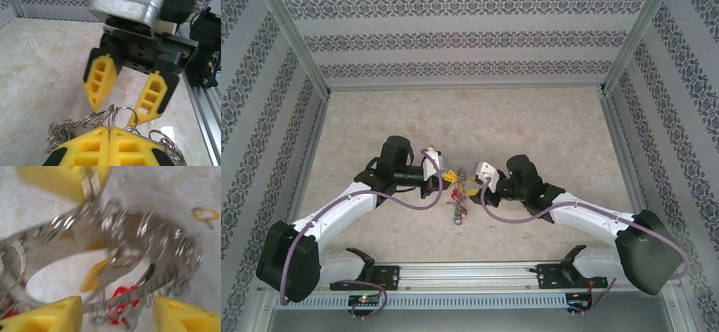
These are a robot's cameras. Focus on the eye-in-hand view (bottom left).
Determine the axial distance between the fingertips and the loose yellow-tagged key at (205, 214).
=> Something like 24.0 cm.
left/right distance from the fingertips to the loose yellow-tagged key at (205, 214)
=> For the loose yellow-tagged key at (205, 214): 15.5 cm right.
